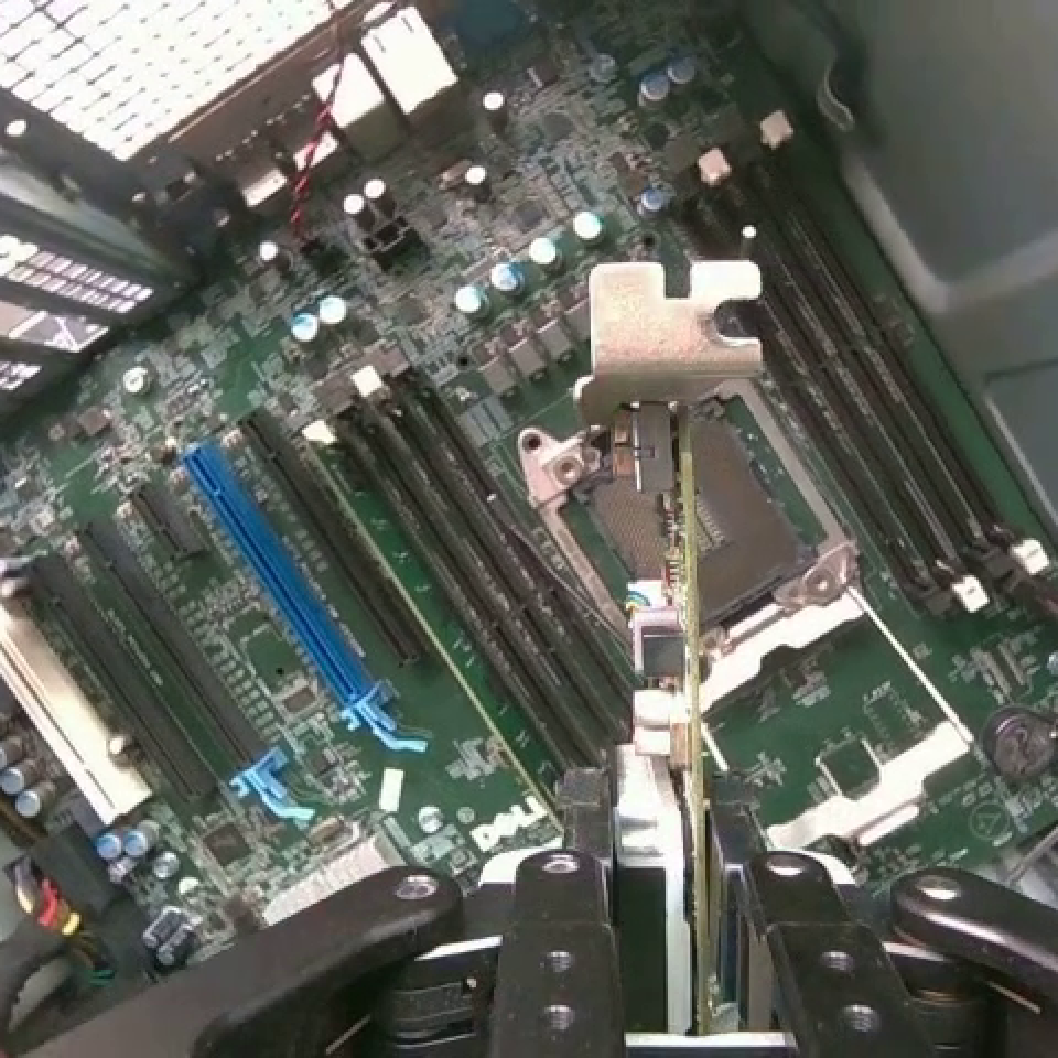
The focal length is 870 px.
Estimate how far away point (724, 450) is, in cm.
26.5
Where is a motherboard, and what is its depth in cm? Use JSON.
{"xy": [296, 596], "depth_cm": 26.3}
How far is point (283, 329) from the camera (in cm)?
26.6
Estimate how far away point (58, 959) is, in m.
0.247
